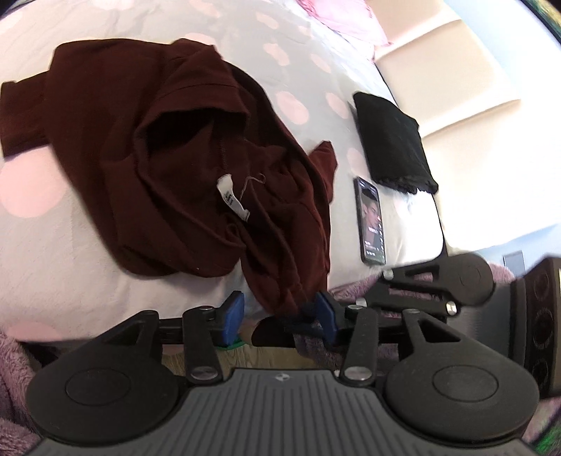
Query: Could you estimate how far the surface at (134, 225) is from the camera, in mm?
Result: Around 162 mm.
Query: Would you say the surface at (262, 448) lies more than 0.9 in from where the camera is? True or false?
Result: True.
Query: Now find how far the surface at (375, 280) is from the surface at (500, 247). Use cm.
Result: Around 92.1 cm.
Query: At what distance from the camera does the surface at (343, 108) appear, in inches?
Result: Around 21.0 in.
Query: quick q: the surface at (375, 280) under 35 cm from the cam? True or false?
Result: True.
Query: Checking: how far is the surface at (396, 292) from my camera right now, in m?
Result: Around 0.165 m.
